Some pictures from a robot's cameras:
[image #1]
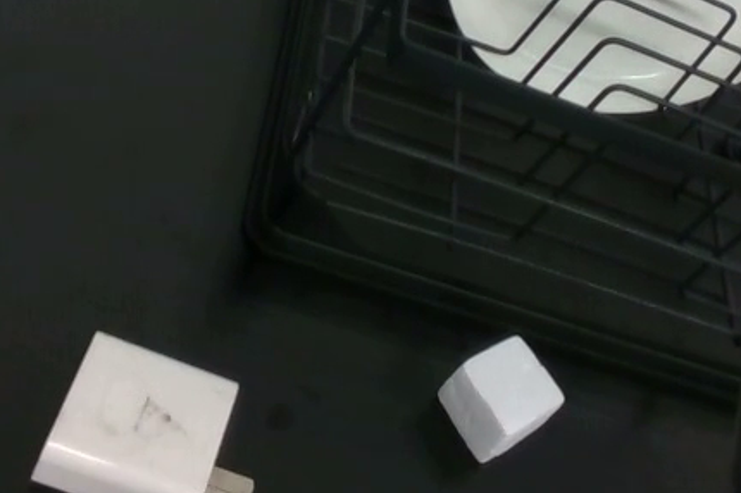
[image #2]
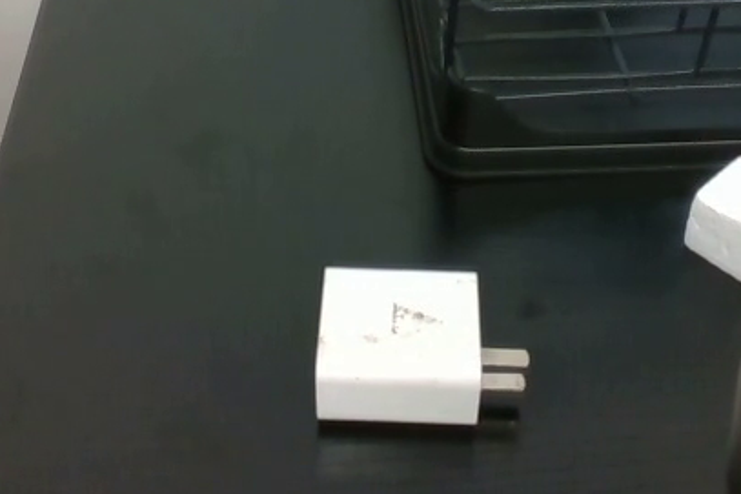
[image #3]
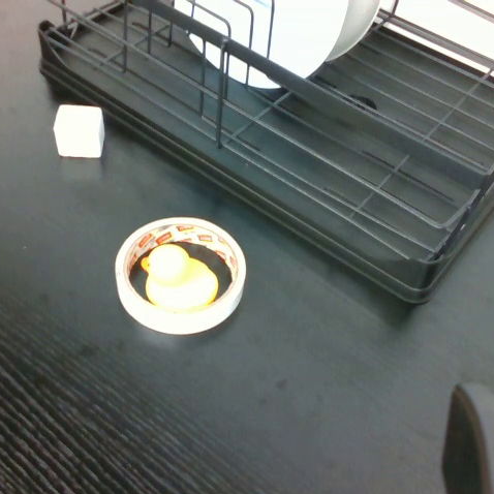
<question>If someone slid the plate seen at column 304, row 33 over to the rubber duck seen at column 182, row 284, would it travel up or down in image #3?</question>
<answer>Down</answer>
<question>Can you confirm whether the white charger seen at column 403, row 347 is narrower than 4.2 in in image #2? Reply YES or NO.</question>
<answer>YES</answer>
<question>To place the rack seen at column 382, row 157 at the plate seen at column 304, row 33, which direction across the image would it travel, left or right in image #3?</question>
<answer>Left</answer>
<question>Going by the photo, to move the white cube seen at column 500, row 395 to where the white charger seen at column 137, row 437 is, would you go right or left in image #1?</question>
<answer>Left</answer>
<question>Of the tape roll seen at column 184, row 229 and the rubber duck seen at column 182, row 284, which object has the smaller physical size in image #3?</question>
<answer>The rubber duck</answer>
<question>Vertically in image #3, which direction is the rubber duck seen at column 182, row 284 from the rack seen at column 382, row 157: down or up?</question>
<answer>Down</answer>
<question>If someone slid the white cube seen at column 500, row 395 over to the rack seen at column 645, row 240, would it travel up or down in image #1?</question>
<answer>Up</answer>
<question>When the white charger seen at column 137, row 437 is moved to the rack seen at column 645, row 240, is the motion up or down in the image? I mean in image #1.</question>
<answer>Up</answer>
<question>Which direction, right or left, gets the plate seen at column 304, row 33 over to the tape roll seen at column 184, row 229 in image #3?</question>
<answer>Left</answer>
